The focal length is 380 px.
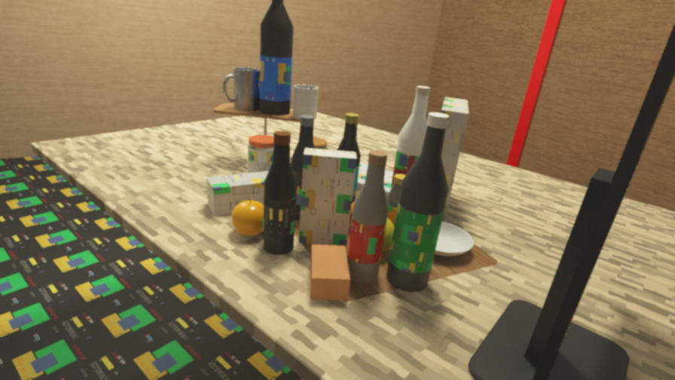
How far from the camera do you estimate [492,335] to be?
1.873ft

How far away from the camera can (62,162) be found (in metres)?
1.052

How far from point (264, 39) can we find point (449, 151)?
0.562 metres

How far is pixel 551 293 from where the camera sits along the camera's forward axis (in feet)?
1.611

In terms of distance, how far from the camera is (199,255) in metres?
0.708

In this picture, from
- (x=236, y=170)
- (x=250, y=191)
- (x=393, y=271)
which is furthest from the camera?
(x=236, y=170)

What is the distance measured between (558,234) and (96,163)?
4.015ft

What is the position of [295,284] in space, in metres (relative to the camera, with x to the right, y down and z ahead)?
(-0.071, 0.162, 0.655)

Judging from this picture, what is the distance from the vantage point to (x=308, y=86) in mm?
1084

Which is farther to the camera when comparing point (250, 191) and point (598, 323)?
point (250, 191)

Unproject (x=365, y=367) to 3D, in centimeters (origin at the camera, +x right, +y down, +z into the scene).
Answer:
(3.7, 23.5, 50.8)

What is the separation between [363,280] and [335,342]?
14.9 centimetres

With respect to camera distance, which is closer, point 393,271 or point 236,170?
point 393,271

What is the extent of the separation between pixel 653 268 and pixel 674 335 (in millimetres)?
237

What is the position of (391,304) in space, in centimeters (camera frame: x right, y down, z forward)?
(8.8, 18.8, 62.8)

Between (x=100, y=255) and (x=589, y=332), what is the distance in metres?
2.115

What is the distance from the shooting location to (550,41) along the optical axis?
6.339ft

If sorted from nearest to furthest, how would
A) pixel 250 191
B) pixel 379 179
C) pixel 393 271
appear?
1. pixel 379 179
2. pixel 393 271
3. pixel 250 191

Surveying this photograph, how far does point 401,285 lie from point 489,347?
0.167 m

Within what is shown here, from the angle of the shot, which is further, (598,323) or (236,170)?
(236,170)

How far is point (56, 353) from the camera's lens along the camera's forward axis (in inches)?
54.96

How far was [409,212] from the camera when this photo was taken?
613 millimetres

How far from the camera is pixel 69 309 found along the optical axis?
160.2 cm
